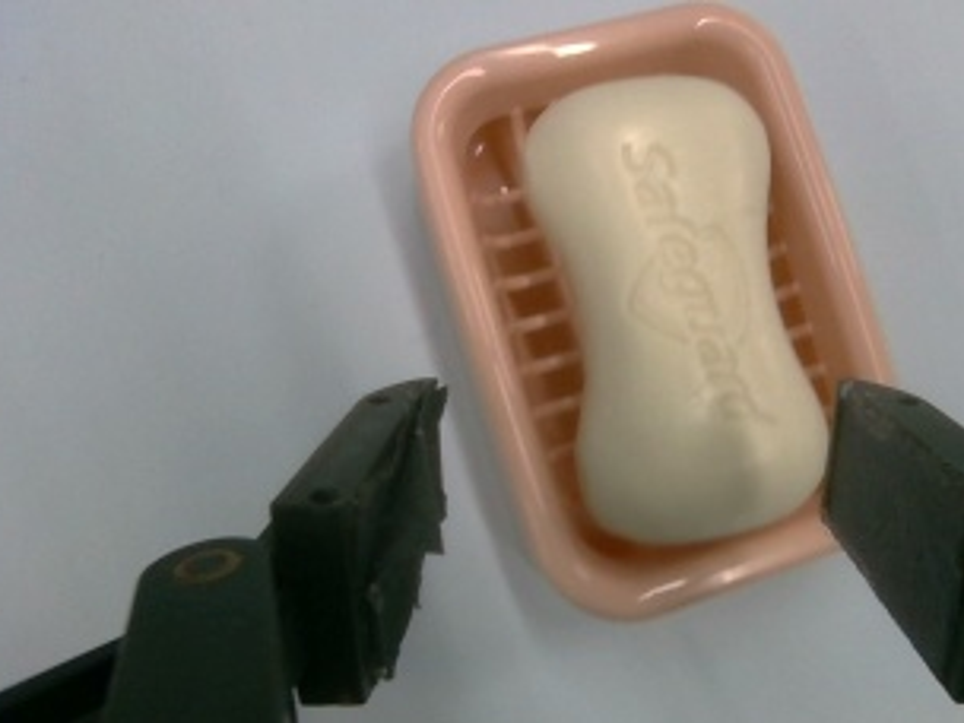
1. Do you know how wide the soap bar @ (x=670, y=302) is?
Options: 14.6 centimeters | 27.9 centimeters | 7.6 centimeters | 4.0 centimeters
4.0 centimeters
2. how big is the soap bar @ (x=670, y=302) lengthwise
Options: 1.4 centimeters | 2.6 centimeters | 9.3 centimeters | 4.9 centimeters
9.3 centimeters
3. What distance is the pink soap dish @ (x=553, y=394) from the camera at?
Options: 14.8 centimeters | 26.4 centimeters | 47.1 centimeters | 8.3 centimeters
14.8 centimeters
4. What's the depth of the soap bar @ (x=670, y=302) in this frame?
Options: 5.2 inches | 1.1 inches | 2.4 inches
5.2 inches
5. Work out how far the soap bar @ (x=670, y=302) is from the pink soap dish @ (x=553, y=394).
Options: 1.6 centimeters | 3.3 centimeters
3.3 centimeters
